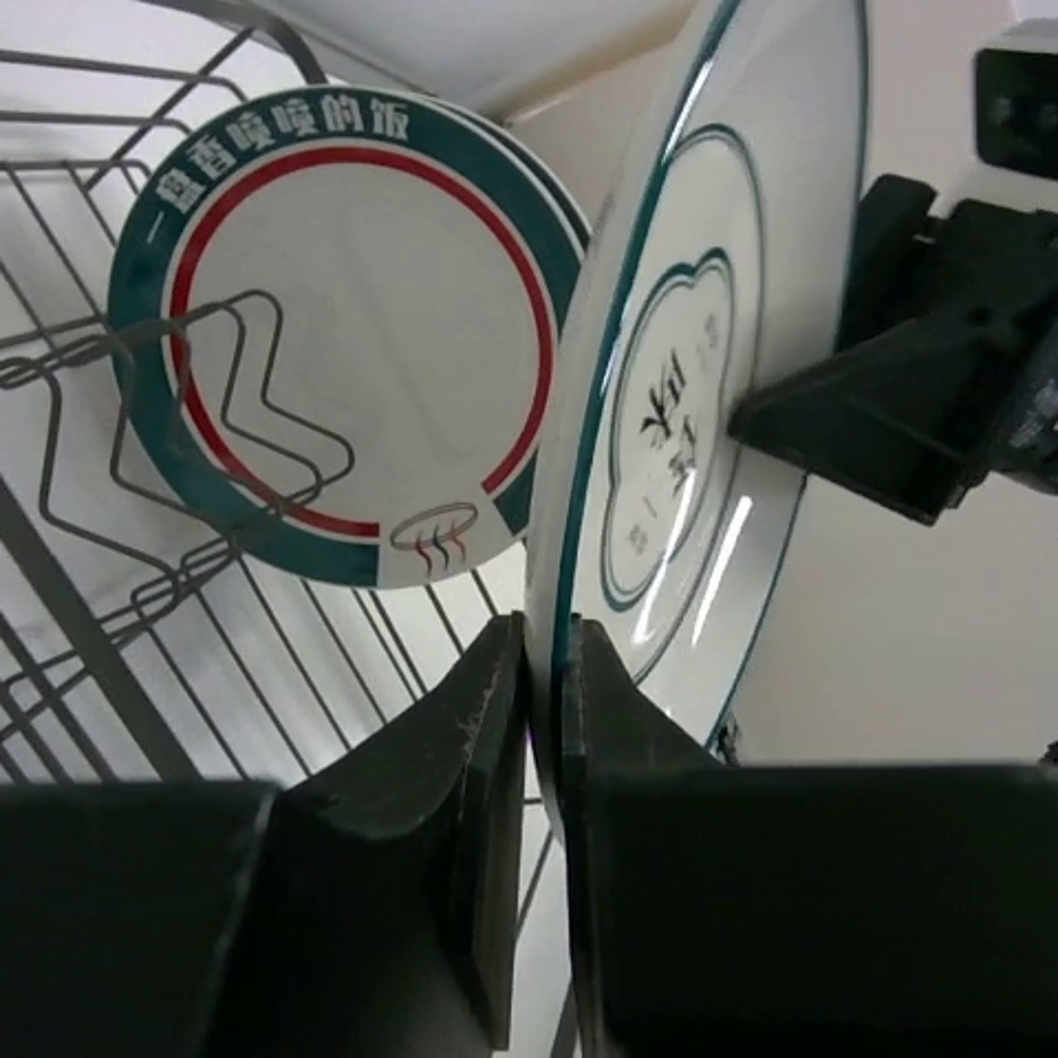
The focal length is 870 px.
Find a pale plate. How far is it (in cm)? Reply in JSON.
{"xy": [364, 258], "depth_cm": 36.1}
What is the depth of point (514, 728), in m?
0.106
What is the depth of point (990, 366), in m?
0.270
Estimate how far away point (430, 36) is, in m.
0.772
